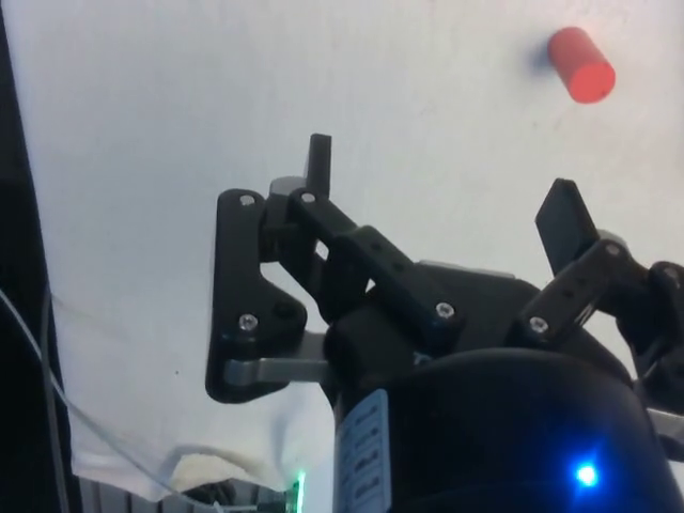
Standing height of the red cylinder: 6.1 cm
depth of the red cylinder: 40.3 cm
